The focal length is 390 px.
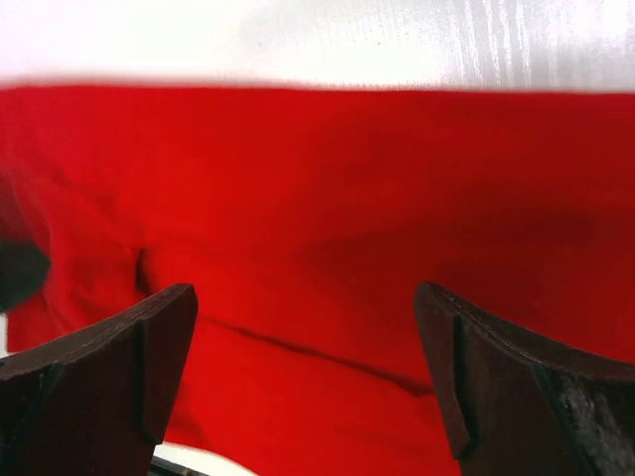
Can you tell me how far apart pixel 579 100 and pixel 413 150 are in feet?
0.174

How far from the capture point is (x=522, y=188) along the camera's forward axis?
0.131 meters

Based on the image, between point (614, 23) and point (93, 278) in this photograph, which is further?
point (93, 278)

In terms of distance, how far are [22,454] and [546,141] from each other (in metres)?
0.152

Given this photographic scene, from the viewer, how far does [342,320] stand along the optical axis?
0.187m

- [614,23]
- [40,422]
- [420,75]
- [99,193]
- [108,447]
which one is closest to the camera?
[40,422]

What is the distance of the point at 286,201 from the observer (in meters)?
0.179

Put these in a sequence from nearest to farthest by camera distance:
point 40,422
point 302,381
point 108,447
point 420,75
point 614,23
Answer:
point 40,422, point 108,447, point 614,23, point 420,75, point 302,381

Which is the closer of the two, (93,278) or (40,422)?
(40,422)

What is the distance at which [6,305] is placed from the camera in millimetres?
294

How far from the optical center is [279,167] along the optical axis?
175 millimetres

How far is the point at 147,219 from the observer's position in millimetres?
229

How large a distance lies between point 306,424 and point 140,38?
0.730 ft

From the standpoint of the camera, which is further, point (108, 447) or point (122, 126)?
point (122, 126)

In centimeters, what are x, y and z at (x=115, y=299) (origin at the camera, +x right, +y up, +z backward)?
(-13.9, -4.1, -26.3)

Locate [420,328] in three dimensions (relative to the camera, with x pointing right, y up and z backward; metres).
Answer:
(0.037, -0.033, -0.145)

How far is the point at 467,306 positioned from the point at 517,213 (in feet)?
0.149

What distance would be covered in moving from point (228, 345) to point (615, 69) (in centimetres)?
21.5

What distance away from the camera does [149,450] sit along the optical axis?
0.352 feet

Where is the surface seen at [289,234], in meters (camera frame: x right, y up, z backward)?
(-0.015, 0.003, -0.184)

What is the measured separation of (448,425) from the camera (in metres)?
0.114

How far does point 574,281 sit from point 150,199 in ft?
0.687

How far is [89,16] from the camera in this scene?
20.4 centimetres
